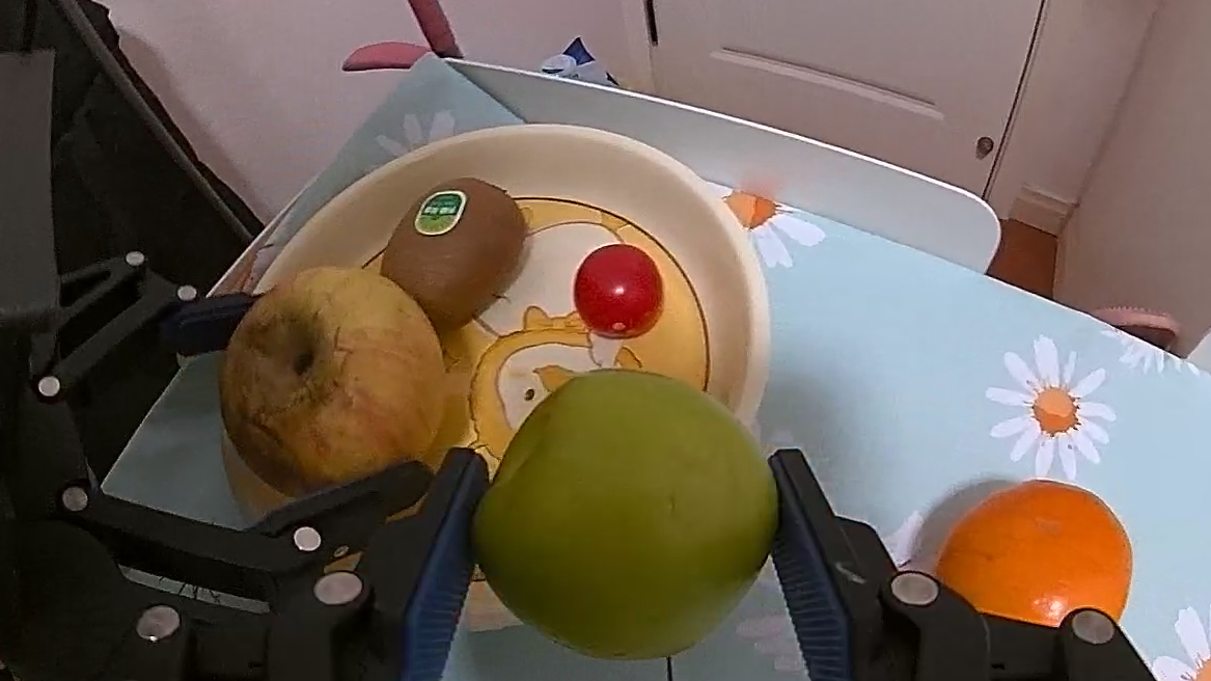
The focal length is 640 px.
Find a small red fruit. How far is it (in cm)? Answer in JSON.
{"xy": [615, 287], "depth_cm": 21.2}
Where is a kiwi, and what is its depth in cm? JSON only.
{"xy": [453, 249], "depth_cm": 21.9}
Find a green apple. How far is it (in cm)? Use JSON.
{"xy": [627, 516], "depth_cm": 8.8}
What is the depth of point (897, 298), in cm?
22.4
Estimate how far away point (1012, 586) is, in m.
0.124
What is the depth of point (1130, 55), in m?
0.735
